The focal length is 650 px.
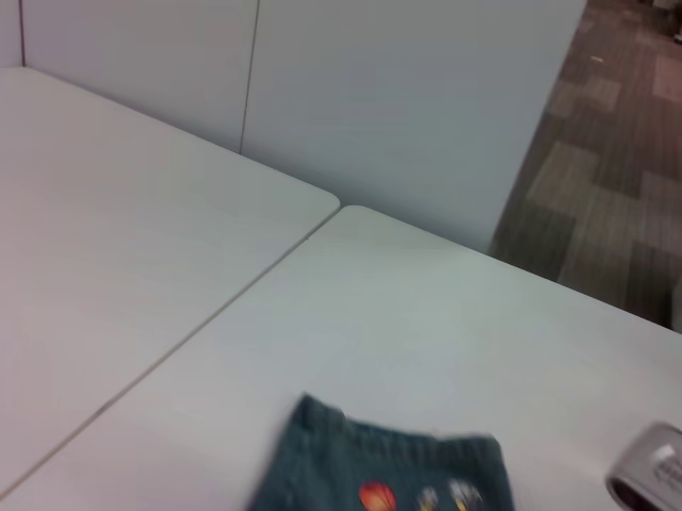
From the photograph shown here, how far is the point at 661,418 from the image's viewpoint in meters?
0.628

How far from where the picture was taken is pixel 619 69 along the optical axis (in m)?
4.590

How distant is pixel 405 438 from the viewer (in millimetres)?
539

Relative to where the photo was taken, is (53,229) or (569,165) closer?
(53,229)

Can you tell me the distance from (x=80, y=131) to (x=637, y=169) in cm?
280.2

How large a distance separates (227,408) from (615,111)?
3.768 metres

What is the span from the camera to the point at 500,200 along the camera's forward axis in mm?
836

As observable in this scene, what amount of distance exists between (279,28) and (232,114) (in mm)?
149

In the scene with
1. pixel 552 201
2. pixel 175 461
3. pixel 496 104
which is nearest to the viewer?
pixel 175 461

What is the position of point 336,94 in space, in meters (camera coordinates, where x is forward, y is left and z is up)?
(0.861, -0.003, 0.218)

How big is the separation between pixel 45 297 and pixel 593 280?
74.25 inches

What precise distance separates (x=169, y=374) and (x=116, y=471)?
103 millimetres

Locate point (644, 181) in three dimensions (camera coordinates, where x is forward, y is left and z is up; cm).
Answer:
(295.6, -139.9, 34.7)

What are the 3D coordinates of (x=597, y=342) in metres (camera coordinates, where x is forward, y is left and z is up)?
(0.714, -0.287, -0.092)

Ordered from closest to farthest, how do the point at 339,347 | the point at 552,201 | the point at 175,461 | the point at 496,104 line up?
the point at 175,461
the point at 339,347
the point at 496,104
the point at 552,201

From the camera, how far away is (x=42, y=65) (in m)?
1.019

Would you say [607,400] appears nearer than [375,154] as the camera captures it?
Yes

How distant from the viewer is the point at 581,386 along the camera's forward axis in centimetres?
64.5

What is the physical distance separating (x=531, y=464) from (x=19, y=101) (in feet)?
2.678

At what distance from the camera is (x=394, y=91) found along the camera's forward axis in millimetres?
826

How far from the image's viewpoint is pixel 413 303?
27.82 inches

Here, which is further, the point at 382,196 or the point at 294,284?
the point at 382,196

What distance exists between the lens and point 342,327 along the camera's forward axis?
650 millimetres
